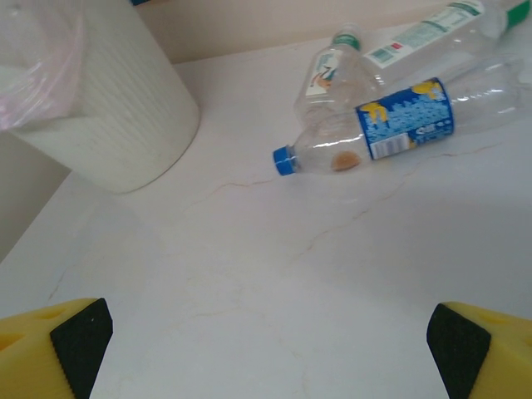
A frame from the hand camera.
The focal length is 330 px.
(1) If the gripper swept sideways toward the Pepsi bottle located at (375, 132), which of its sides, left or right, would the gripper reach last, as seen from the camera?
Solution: right
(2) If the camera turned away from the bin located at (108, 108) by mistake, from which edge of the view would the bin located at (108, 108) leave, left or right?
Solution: left
